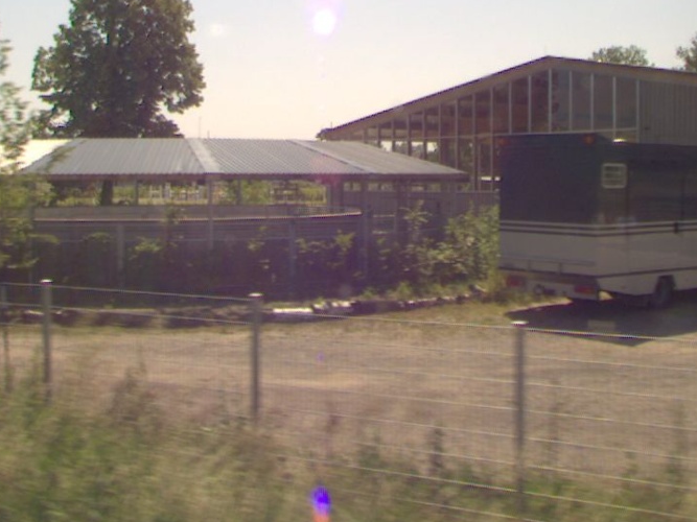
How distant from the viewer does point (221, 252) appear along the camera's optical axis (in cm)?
2374

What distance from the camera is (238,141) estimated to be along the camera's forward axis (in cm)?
2644

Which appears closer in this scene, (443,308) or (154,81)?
(443,308)

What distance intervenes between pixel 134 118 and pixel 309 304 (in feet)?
83.9

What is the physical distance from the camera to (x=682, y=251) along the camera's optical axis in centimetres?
2280

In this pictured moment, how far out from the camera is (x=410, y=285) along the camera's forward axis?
2423 cm

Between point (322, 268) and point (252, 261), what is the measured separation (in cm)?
295

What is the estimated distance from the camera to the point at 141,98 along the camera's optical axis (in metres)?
45.2

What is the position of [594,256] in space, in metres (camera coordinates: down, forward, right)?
(-0.12, 20.82, 4.92)

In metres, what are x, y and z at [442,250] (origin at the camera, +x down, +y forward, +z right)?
(-0.29, 25.81, 2.32)

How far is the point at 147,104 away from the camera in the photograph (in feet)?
160

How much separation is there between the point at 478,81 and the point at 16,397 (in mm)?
41255

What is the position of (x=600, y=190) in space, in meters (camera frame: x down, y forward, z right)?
(-1.37, 20.71, 5.03)

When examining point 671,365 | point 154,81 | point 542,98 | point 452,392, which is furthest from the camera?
point 542,98

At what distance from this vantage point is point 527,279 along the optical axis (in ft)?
72.9

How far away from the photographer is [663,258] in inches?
880

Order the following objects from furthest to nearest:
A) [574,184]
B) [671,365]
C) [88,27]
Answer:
[88,27] > [574,184] > [671,365]

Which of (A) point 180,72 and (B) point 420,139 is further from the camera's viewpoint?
(B) point 420,139

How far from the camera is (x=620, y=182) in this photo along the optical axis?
24.1 meters

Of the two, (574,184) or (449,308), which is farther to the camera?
(449,308)

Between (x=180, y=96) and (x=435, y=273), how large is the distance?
77.4 ft

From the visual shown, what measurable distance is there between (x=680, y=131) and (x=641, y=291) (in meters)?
21.2

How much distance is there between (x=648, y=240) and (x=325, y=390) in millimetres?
10414
